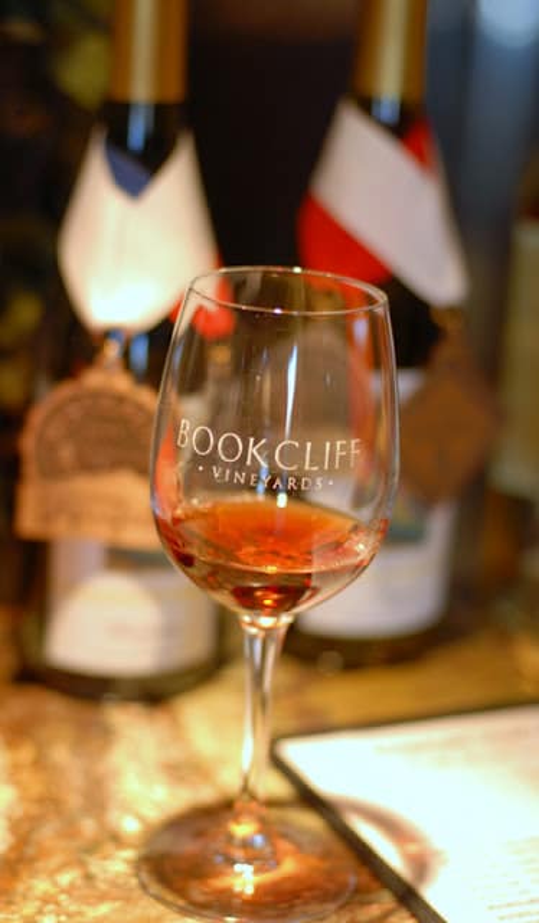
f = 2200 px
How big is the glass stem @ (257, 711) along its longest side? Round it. approx. 0.06 meters
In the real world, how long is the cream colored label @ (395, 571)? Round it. approx. 0.11 meters
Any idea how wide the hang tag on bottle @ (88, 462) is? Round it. approx. 0.06 meters
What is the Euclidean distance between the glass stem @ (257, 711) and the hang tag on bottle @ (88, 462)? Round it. approx. 0.14 meters
